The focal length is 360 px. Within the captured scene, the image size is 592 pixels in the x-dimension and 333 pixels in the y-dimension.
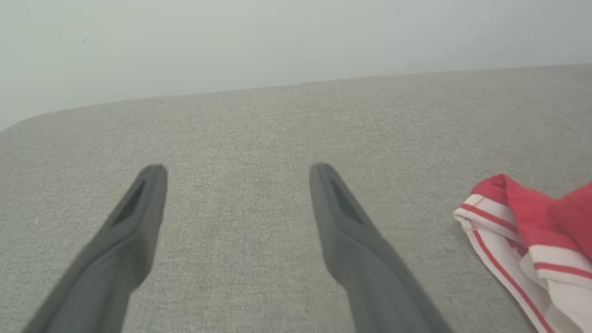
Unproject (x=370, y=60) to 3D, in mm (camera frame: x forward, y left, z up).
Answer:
(671, -134, 195)

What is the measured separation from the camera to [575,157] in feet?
0.99

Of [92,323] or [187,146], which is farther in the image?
[187,146]

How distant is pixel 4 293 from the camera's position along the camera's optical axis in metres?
0.22

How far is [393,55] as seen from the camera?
26.32 inches

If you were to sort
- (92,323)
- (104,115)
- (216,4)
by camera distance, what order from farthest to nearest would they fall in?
(216,4), (104,115), (92,323)

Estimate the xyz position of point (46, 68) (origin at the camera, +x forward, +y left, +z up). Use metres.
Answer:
(0.635, 0.482, 0.190)

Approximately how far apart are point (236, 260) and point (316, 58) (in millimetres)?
505

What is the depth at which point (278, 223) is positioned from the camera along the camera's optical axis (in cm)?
25.9

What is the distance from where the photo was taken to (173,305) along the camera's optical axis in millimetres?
211

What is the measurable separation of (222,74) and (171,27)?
12.3cm

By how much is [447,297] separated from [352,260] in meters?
0.16

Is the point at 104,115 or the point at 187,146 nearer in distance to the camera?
the point at 187,146

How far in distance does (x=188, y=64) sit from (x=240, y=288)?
53.1cm

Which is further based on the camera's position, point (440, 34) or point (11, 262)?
point (440, 34)

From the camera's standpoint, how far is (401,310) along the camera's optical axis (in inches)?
2.64

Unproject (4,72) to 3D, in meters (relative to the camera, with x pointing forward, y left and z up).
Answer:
(0.632, 0.572, 0.186)

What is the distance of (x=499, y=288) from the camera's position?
21.8 centimetres

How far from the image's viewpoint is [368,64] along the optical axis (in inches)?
26.60

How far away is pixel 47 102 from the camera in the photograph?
2.215 ft

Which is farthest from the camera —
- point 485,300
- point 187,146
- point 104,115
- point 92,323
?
point 104,115

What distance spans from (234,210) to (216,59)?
45.3 centimetres

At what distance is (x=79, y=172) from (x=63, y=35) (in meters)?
0.43
